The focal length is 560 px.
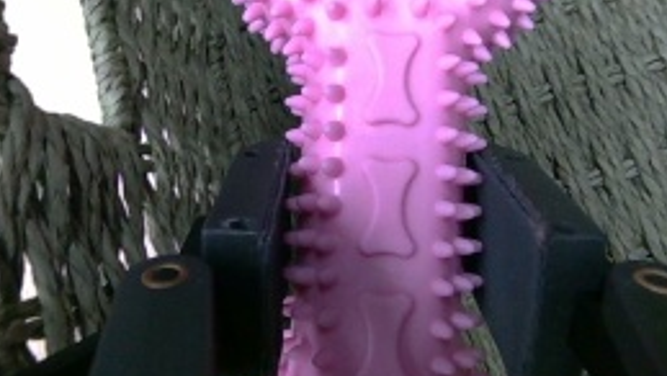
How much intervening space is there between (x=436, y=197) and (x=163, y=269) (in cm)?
3.7

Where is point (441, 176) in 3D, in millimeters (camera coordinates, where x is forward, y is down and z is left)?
(78, -2, -15)

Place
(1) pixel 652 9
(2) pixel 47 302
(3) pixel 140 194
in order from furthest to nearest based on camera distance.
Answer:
(1) pixel 652 9 → (3) pixel 140 194 → (2) pixel 47 302

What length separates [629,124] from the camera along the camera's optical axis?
161mm

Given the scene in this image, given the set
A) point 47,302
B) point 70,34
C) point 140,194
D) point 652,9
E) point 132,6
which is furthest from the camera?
point 70,34

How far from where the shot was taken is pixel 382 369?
7.6 cm

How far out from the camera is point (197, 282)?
0.07m

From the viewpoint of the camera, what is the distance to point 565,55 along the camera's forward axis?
0.537 ft

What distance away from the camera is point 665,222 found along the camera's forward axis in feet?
0.53

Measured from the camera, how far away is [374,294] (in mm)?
77

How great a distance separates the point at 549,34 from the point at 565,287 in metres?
0.12

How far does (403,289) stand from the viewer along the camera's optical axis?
0.251ft

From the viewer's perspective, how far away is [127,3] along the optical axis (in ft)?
0.42

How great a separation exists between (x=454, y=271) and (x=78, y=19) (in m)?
0.18

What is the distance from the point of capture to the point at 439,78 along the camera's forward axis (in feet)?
0.26

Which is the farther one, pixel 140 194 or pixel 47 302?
pixel 140 194

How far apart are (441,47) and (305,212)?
31mm

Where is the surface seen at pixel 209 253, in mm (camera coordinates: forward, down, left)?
(71, 8, 16)

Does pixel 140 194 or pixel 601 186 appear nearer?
pixel 140 194

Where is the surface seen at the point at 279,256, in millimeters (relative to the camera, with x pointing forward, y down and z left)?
(77, 9, 7)

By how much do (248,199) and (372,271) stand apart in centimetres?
2.0

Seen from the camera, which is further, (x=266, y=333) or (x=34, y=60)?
(x=34, y=60)

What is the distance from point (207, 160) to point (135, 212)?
59 mm
